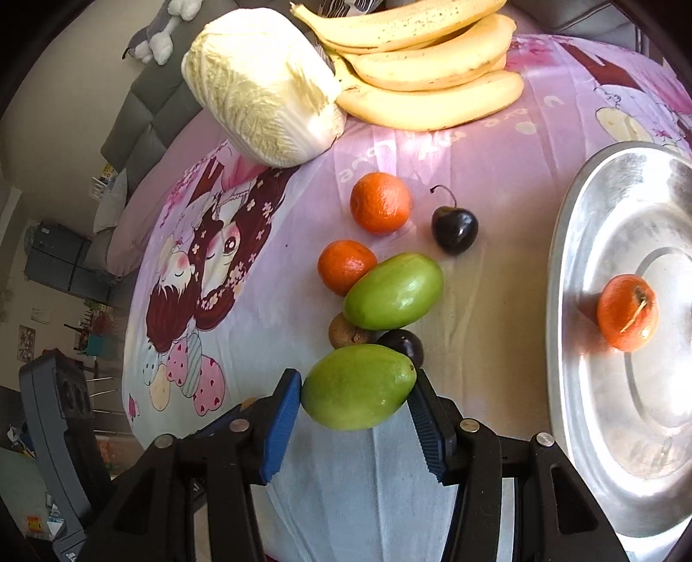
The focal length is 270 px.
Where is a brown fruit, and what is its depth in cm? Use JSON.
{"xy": [346, 333], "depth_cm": 14.7}
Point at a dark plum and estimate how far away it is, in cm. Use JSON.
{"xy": [404, 344], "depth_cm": 13.1}
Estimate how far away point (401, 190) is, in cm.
14.5
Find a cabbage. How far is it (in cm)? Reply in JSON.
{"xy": [259, 87], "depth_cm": 13.1}
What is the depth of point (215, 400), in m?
0.217
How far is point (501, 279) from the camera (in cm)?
12.8
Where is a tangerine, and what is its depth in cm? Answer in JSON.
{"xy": [346, 266], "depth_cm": 14.8}
